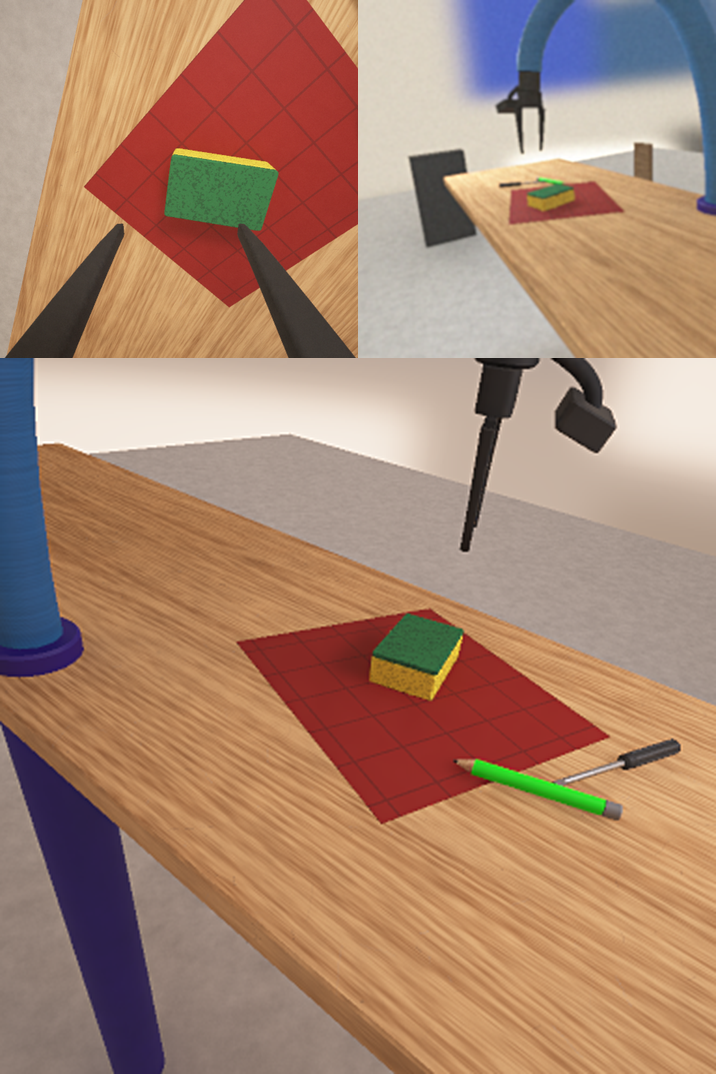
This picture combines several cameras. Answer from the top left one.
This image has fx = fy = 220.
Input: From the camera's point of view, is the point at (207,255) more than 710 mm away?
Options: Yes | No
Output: No
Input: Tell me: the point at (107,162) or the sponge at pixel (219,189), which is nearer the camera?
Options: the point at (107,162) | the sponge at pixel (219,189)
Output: the sponge at pixel (219,189)
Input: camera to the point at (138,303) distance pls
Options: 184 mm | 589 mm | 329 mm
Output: 329 mm
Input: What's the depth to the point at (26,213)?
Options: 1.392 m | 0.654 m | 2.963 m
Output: 1.392 m
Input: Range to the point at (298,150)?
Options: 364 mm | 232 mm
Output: 232 mm
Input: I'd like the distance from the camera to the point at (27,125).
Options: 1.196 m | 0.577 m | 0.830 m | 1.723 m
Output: 1.196 m
